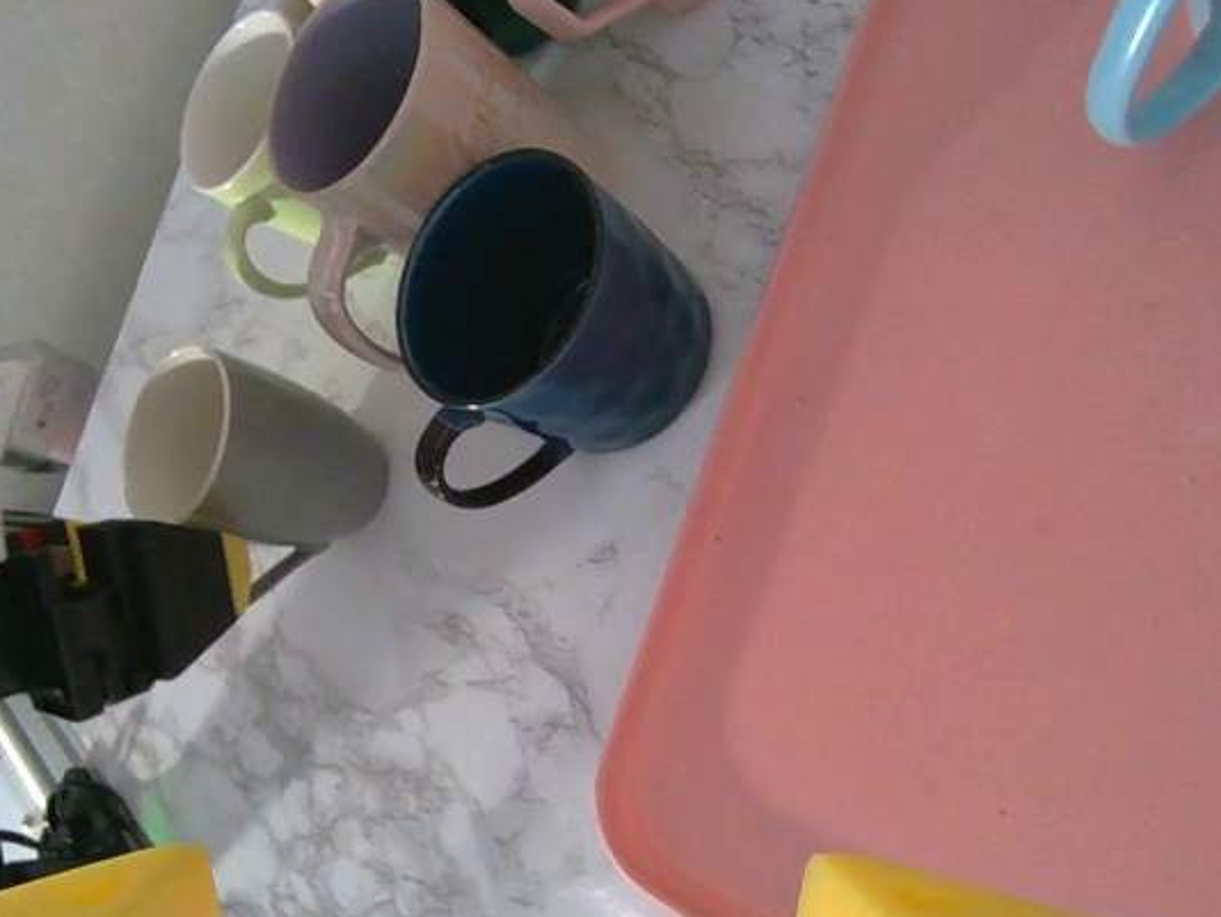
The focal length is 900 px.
**Want the yellow-green mug seen at [225, 117] closer to the image centre? Push it from which side, right or left?**
left

**A curtain is lowered over the photo from its top edge. Which of the navy mug seen at [552, 309] or the yellow-green mug seen at [225, 117] gets covered first?**
the yellow-green mug

**Is a leftward sweep from the image centre the one that risks meeting the tray seen at [938, 648]?**
no

**Someone sharing the camera's viewpoint is told to glance toward the yellow-green mug seen at [225, 117]. With 12 o'clock straight ahead, should they glance nearer 9 o'clock or 3 o'clock?**
9 o'clock

**In a left-right mirrored copy of this photo, which side shows the tray seen at [938, 648], right or left?**
left

